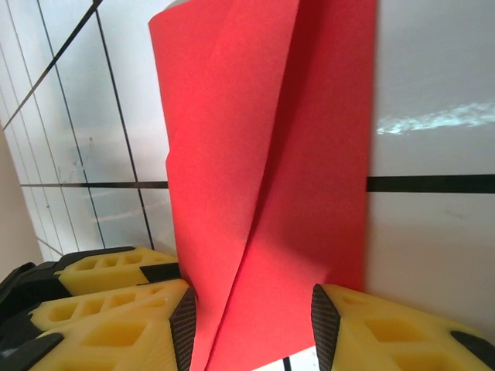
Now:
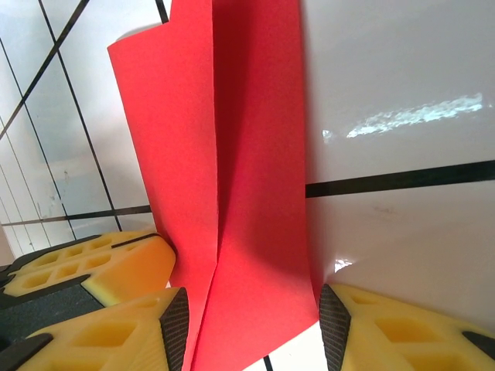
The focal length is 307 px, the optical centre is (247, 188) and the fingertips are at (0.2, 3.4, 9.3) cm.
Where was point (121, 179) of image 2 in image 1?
[150, 152]
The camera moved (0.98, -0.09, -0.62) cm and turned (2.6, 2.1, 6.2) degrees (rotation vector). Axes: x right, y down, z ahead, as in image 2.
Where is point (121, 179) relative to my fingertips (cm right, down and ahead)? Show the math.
Match in image 1: (150, 152)
Lens distortion: small
Without the rotation = (150, 152) rotated by (-2.6, -2.1, -6.2) degrees = (135, 177)
Parallax in x = 135 − 121 = 14 px
Pixels from centre = 135 − 247 = -112 px
Depth = (focal length × move right − pixels from centre × move ahead) / parallax = (307 × 0.98 − (-112) × (-0.62)) / 14 = (300.86 − 69.44) / 14 = 231.42 / 14 = 16.5 cm
Right of the camera = (x − centre x) × depth / focal length = (121 − 247) × 16.5 / 307 = -6.8 cm
Down from the camera = (y − centre y) × depth / focal length = (179 − 188) × 16.5 / 307 = -0.5 cm
Offset = (right, down, depth) − fingertips = (-6.8, -0.5, 16.5) − (0.2, 3.4, 9.3) = (-7.0, -3.9, 7.2) cm
Between the fingers? no
